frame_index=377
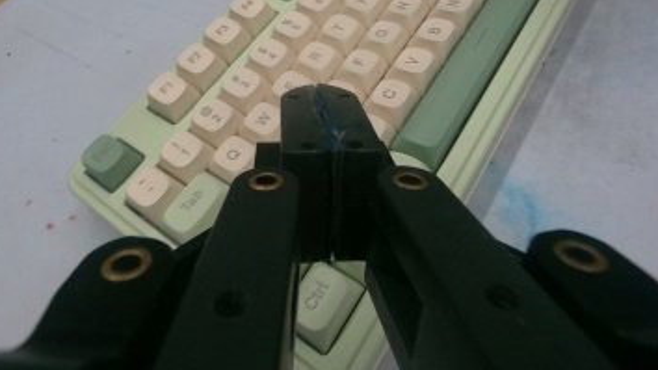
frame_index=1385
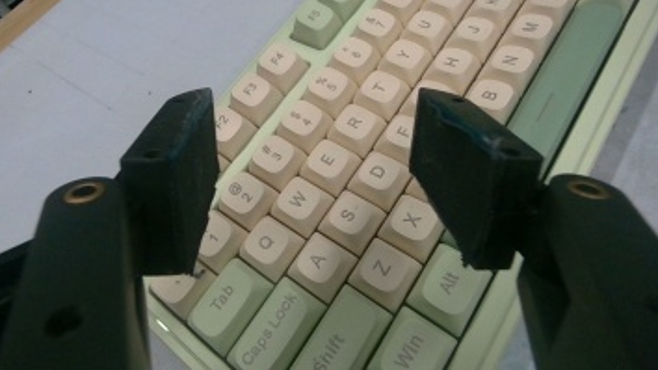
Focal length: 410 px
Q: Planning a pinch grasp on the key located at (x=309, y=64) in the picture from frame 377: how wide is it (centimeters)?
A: 1.7 centimeters
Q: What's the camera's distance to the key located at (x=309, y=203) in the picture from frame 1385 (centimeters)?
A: 14.4 centimeters
